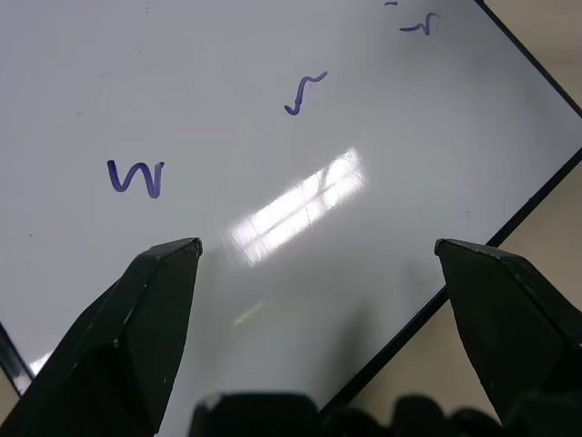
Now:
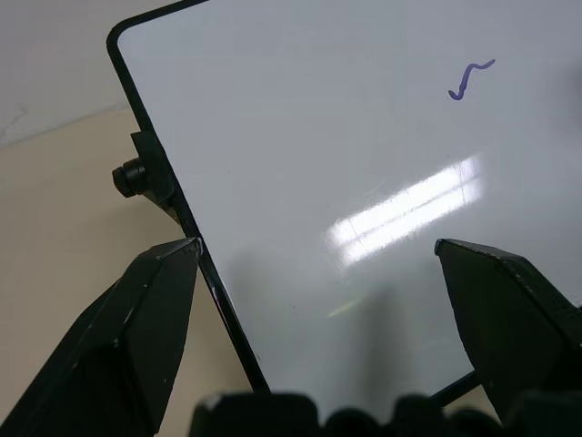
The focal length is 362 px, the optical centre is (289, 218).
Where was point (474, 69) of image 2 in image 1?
[308, 82]
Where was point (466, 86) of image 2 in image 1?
[301, 100]
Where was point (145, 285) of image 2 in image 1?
on the gripper
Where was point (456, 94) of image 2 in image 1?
[293, 108]
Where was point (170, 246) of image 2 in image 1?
on the gripper
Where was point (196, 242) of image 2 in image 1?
on the gripper
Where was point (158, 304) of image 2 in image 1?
on the gripper
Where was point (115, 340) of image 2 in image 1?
on the gripper
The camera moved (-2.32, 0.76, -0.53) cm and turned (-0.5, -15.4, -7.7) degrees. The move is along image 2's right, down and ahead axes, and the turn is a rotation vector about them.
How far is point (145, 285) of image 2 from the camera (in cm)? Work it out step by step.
Match in image 1: it moves with the camera, so can't triangulate
Depth ≈ 6.9 cm
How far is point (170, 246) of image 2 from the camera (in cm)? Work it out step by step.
Match in image 1: it moves with the camera, so can't triangulate
Depth ≈ 9.0 cm
